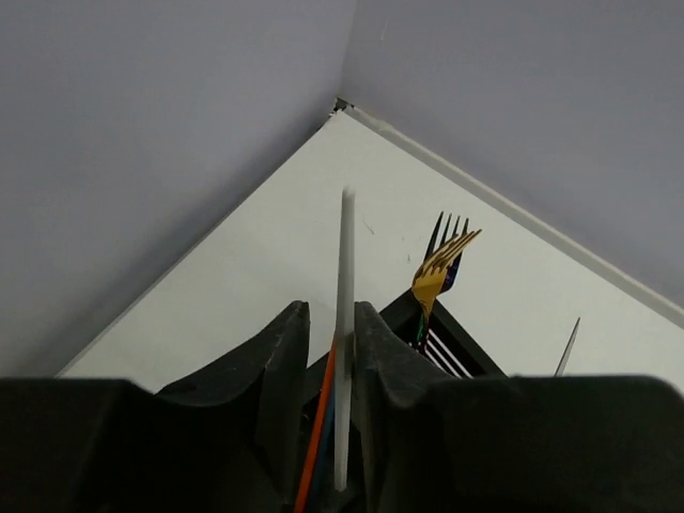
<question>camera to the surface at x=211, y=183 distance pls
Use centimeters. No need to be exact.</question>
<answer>Its depth is about 42 cm.</answer>
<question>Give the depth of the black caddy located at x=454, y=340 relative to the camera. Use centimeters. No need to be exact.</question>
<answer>It's roughly 28 cm from the lens.</answer>
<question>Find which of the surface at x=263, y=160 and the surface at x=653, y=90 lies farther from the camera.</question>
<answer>The farther one is the surface at x=263, y=160.</answer>
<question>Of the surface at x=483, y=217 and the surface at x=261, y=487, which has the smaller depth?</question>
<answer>The surface at x=261, y=487, I think.</answer>
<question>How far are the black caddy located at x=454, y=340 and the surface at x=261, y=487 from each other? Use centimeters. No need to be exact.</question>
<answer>That's roughly 22 cm.</answer>
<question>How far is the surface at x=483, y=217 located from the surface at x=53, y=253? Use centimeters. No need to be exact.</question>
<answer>They're about 44 cm apart.</answer>
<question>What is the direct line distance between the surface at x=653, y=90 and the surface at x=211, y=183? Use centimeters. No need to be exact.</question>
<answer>Best guess: 42 cm.</answer>
